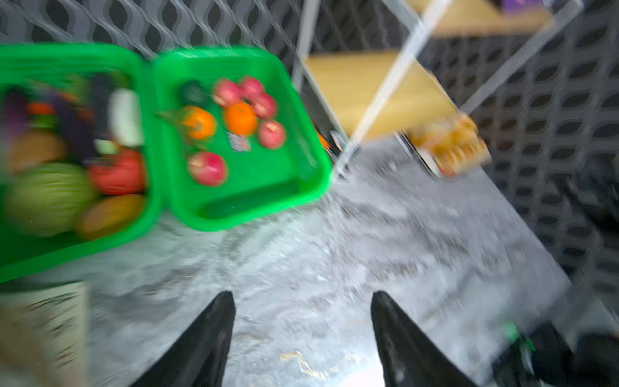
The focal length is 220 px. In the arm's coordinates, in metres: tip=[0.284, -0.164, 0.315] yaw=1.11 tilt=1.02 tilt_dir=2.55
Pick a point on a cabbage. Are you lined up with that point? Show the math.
Cabbage: at (50, 195)
Spot straight below the gripper: (263, 317)
Error right in the image: about -0.292 m
Error up in the image: about 0.127 m
Image right, in the arm's axes = (cos(yaw), sin(yaw)) = (cos(1.11), sin(1.11)) = (0.445, 0.896)
Image up, in the arm's axes = (-sin(yaw), cos(yaw)) = (-0.896, 0.445)
Move = error right * image right + error up * image up = -0.292 * (0.445, 0.896) + 0.127 * (-0.896, 0.445) = (-0.244, -0.205) m
Goal = tip + move = (0.284, -0.164) + (-0.244, -0.205) = (0.040, -0.369) m
Length of the move = sqrt((-0.244)^2 + (-0.205)^2) = 0.319 m
Lined up (within 0.02 m)? 0.319 >= 0.02, so no
